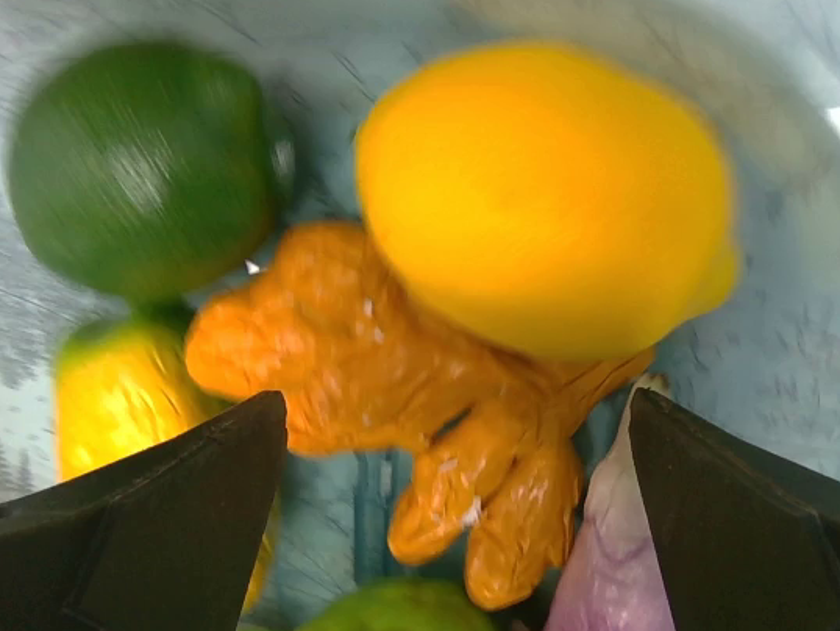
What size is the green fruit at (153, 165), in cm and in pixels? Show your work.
Actual span ≈ 7.3 cm
Endpoints: (24, 235), (266, 105)
Span in the image = √((266 − 24)² + (235 − 105)²) = 275 px
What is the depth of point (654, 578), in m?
0.163
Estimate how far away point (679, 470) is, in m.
0.115
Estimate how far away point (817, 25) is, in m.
0.144
